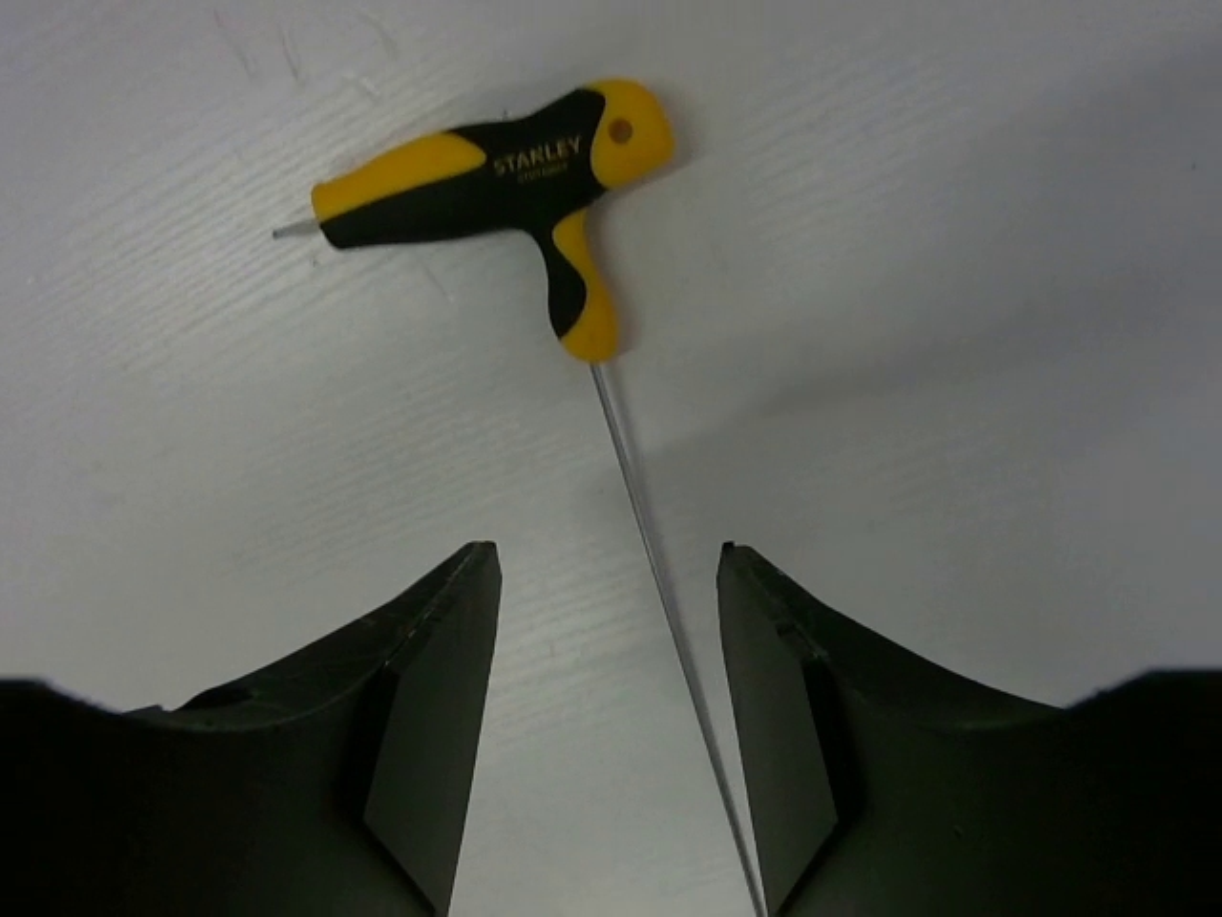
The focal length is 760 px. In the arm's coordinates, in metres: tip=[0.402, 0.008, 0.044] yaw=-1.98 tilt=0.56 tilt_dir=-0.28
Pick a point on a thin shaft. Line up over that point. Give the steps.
Thin shaft: pixel (650, 545)
Going straight down, the gripper lands at: (619, 493)
Offset right in the image ≈ 0.007 m
Offset up in the image ≈ -0.014 m
Image right, in the arm's axes = (cos(yaw), sin(yaw)) = (cos(-1.98), sin(-1.98)) = (-0.398, -0.917)
Image up, in the arm's axes = (-sin(yaw), cos(yaw)) = (0.917, -0.398)
Move = offset right · image right + offset up · image up = 0.007 · (-0.398, -0.917) + (-0.014) · (0.917, -0.398) = (-0.016, -0.001) m
New position = tip + move = (0.402, 0.008) + (-0.016, -0.001) = (0.386, 0.007) m
Distance to move = √((-0.016)² + (-0.001)²) = 0.016 m
Already lined up (within 0.02 m)? 0.016 < 0.02, so yes
